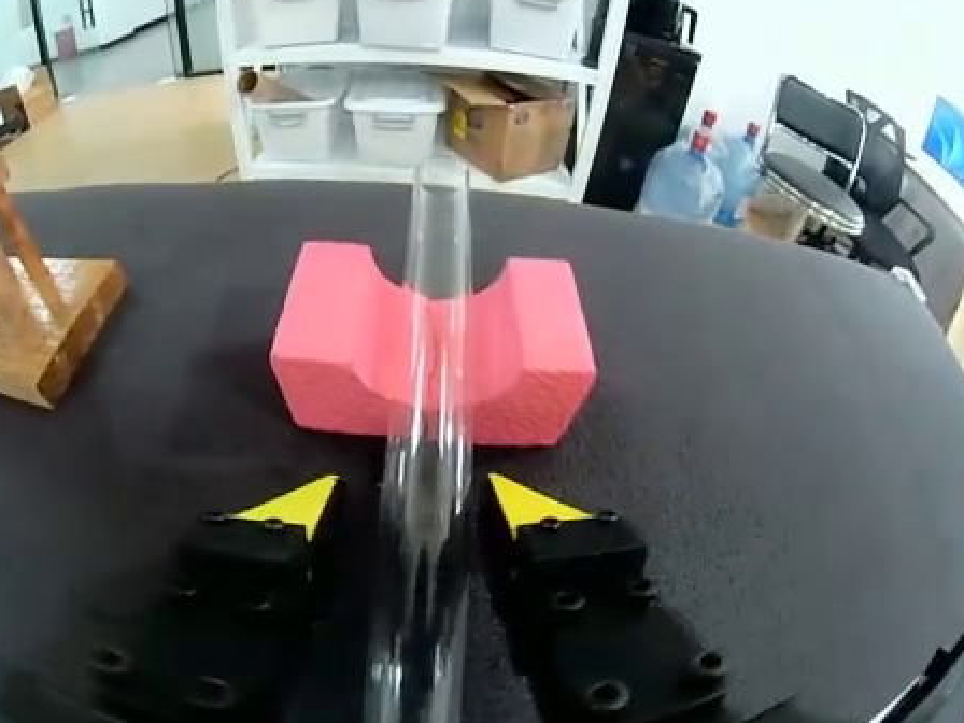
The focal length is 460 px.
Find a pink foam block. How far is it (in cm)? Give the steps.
Location: (341, 353)
Endpoints: (273, 333), (593, 358)
Apparent span = sqrt((593 - 273)**2 + (358 - 333)**2) = 321 px
Real span ~ 7.9 cm
Depth = focal length * real span / apparent span = 460 * 7.9 / 321 = 11.3 cm
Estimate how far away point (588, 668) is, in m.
0.049
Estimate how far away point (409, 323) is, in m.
0.124
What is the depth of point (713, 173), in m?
1.158
